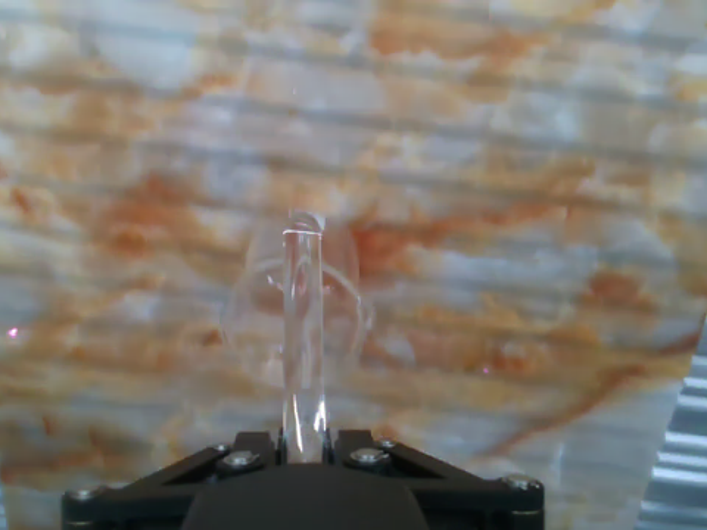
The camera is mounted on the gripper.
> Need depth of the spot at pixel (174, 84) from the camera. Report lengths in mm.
Roughly 476 mm
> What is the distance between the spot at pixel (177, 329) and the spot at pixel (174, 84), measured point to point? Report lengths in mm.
Roughly 204 mm
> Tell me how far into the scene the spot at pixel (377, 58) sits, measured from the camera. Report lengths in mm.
Roughly 471 mm
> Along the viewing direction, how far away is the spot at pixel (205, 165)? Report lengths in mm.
Roughly 501 mm
